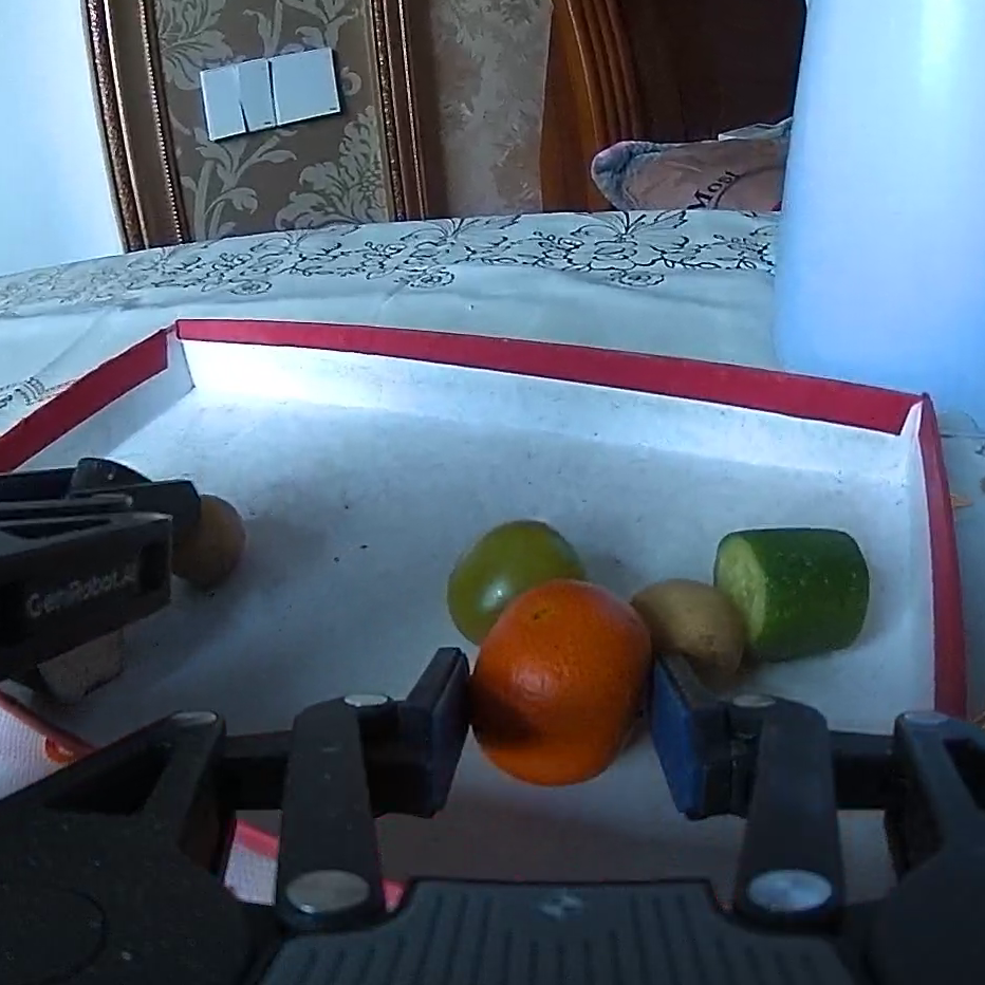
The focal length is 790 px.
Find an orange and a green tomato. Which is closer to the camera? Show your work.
Orange: pixel (568, 655), depth ≈ 12.7 cm
Green tomato: pixel (520, 555), depth ≈ 18.4 cm
Comparison: 12.7 < 18.4
Closer to the camera: orange
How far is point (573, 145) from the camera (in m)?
1.108
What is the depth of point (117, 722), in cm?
18.1
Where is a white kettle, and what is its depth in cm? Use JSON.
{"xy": [949, 241], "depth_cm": 26.1}
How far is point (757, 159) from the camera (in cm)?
102.0
